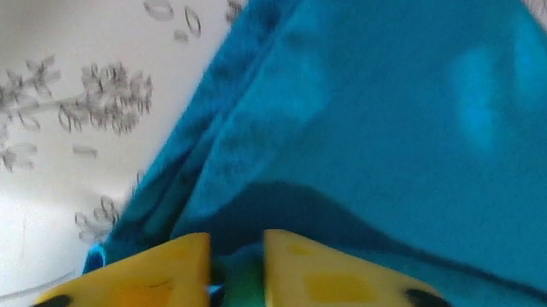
In the end effector's own frame, reaching the blue cloth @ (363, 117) takes a move of 3.8 centimeters right, 1.9 centimeters up and 3.4 centimeters forward.
